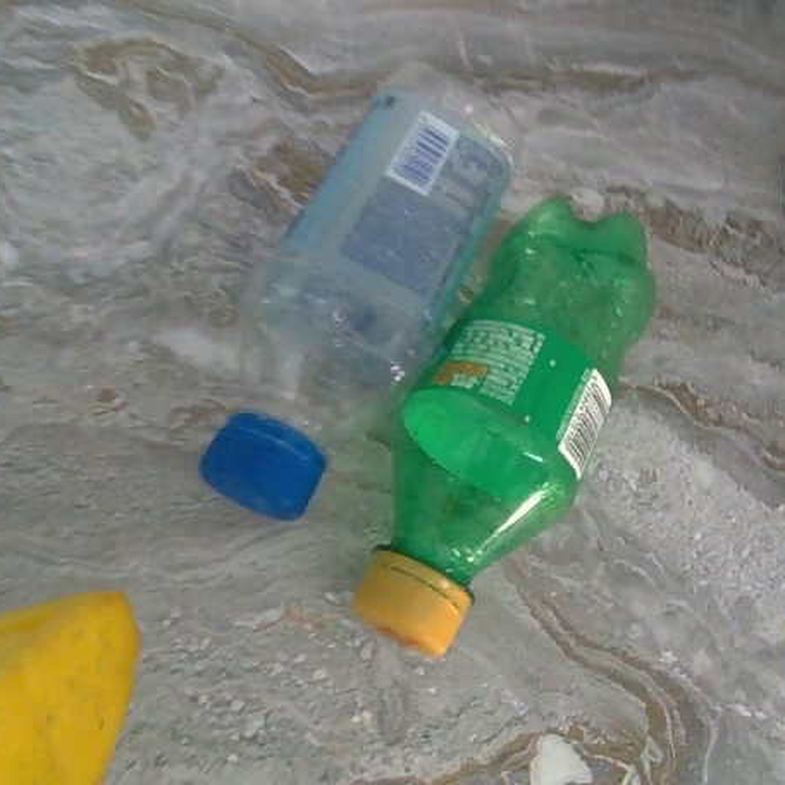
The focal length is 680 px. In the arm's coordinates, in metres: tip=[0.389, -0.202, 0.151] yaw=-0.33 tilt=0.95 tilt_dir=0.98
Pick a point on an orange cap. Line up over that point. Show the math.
Orange cap: pixel (405, 599)
Going straight down, the gripper lands at: (318, 670)
Gap right in the image ≈ 0.015 m
Gap up in the image ≈ 0.016 m
Image right, in the arm's axes = (cos(yaw), sin(yaw)) = (cos(-0.33), sin(-0.33)) = (0.946, -0.324)
Image up, in the arm's axes = (-sin(yaw), cos(yaw)) = (0.324, 0.946)
Move = gap right · image right + gap up · image up = 0.015 · (0.946, -0.324) + 0.016 · (0.324, 0.946) = (0.019, 0.010) m
New position = tip + move = (0.389, -0.202) + (0.019, 0.010) = (0.408, -0.192) m
Distance to move = √(0.019² + 0.010²) = 0.021 m
Lined up to begin with (within 0.02 m)? 0.021 ≥ 0.02, so no
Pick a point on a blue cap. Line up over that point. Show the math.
Blue cap: pixel (260, 462)
Going straight down, the gripper lands at: (318, 670)
Gap right in the image ≈ -0.026 m
Gap up in the image ≈ 0.049 m
Image right, in the arm's axes = (cos(yaw), sin(yaw)) = (cos(-0.33), sin(-0.33)) = (0.946, -0.324)
Image up, in the arm's axes = (-sin(yaw), cos(yaw)) = (0.324, 0.946)
Move = gap right · image right + gap up · image up = -0.026 · (0.946, -0.324) + 0.049 · (0.324, 0.946) = (-0.009, 0.055) m
New position = tip + move = (0.389, -0.202) + (-0.009, 0.055) = (0.380, -0.147) m
Distance to move = √((-0.009)² + 0.055²) = 0.056 m
Lined up to begin with (within 0.02 m)? 0.056 ≥ 0.02, so no
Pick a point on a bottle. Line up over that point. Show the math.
Bottle: pixel (501, 422)
Going straight down, the gripper lands at: (318, 670)
Gap right in the image ≈ 0.037 m
Gap up in the image ≈ 0.062 m
Image right, in the arm's axes = (cos(yaw), sin(yaw)) = (cos(-0.33), sin(-0.33)) = (0.946, -0.324)
Image up, in the arm's axes = (-sin(yaw), cos(yaw)) = (0.324, 0.946)
Move = gap right · image right + gap up · image up = 0.037 · (0.946, -0.324) + 0.062 · (0.324, 0.946) = (0.055, 0.047) m
New position = tip + move = (0.389, -0.202) + (0.055, 0.047) = (0.444, -0.155) m
Distance to move = √(0.055² + 0.047²) = 0.072 m
Lined up to begin with (within 0.02 m)? 0.072 ≥ 0.02, so no
